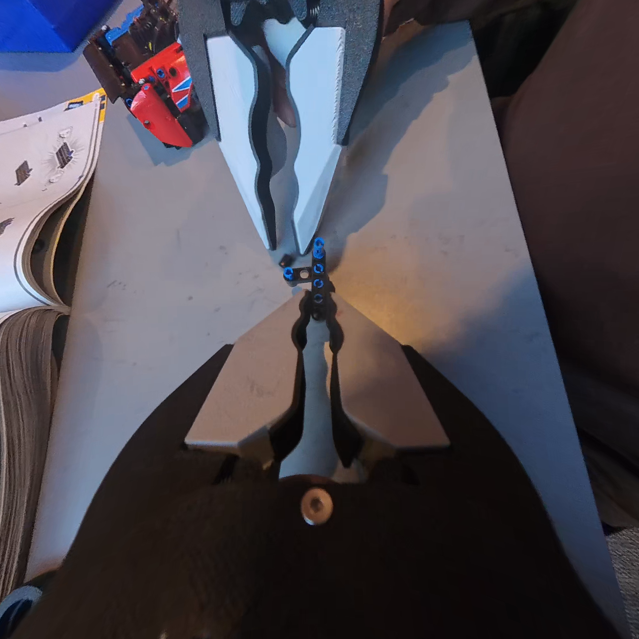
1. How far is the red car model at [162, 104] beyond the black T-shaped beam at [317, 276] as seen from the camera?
6.1 centimeters
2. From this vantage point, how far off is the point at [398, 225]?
17.2 centimeters
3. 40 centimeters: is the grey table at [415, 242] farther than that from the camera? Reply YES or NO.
NO
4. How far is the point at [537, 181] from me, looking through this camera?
14.7 centimeters
